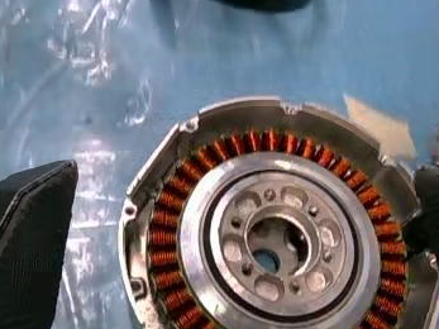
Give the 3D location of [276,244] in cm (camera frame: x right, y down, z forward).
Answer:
(1.8, 2.5, 15.8)

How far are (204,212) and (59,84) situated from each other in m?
0.095

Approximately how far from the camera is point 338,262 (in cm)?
14.8

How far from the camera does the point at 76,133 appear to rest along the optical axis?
0.630ft

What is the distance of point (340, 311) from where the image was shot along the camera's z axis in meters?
0.140

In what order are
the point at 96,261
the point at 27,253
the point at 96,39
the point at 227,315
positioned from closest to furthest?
the point at 27,253, the point at 227,315, the point at 96,261, the point at 96,39

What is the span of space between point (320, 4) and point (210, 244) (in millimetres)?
164

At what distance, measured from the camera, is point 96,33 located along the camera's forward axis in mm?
218

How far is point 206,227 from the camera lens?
145 millimetres

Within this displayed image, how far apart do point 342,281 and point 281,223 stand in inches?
0.97

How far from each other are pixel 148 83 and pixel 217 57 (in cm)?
3.6

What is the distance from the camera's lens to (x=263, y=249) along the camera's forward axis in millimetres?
158

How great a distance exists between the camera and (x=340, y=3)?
0.850ft

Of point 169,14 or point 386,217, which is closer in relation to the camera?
point 386,217

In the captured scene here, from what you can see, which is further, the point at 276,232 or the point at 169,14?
the point at 169,14

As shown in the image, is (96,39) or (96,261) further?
(96,39)

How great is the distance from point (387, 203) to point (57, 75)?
0.451 feet

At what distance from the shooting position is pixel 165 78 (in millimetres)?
214

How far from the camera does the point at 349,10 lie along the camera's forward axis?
0.258m

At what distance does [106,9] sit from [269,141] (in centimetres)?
11.3

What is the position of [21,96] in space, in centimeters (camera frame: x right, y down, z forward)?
(-8.1, -2.7, 19.6)

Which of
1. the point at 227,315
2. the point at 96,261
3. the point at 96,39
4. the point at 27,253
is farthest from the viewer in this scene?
the point at 96,39

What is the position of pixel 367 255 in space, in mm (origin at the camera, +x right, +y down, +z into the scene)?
(43, 26, 149)
